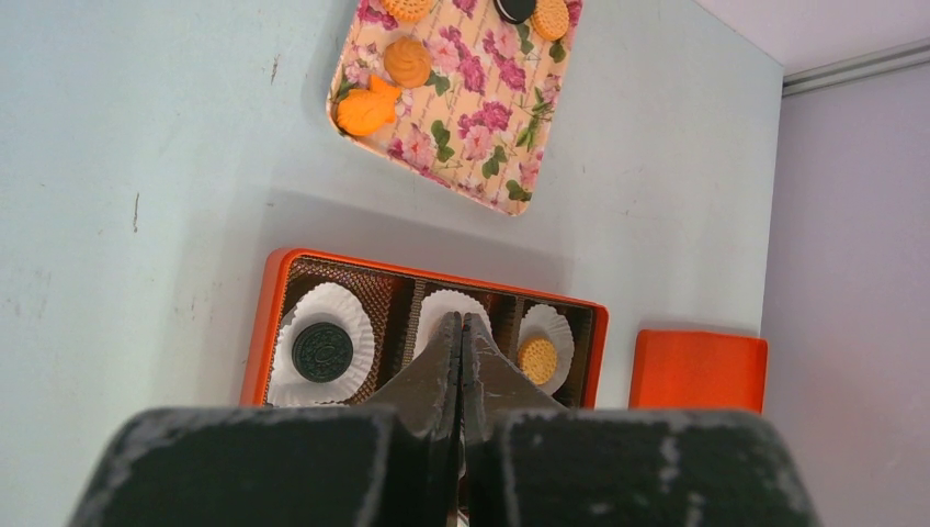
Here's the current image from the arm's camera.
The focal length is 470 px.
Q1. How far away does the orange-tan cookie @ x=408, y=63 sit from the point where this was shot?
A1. About 39.3 cm.

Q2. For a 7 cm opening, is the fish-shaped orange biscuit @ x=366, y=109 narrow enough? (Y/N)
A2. Y.

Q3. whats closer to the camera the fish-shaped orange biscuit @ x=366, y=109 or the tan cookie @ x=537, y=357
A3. The fish-shaped orange biscuit.

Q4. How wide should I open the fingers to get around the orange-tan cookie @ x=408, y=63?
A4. About 3.8 cm.

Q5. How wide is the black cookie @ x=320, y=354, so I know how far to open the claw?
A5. About 4.6 cm.

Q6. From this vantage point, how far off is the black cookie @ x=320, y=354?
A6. About 36.1 cm.

